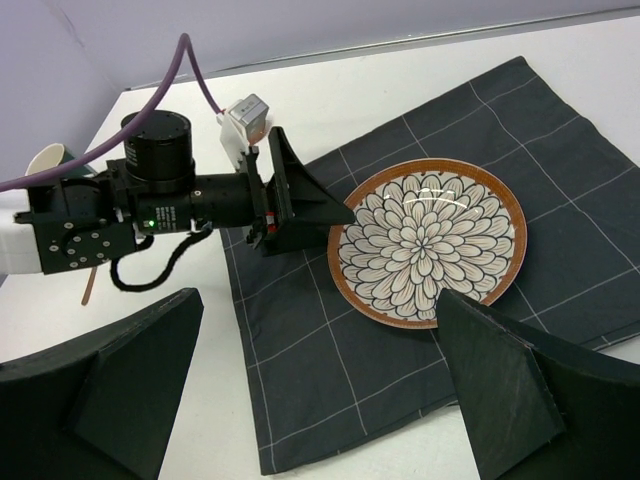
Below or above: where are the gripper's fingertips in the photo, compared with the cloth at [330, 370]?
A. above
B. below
A
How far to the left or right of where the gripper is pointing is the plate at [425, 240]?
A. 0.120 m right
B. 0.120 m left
A
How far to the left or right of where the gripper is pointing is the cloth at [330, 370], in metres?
0.014 m right.
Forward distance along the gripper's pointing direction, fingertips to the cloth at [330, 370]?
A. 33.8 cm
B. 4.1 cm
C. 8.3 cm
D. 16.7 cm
C
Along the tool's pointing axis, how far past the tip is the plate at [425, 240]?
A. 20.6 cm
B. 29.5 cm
A
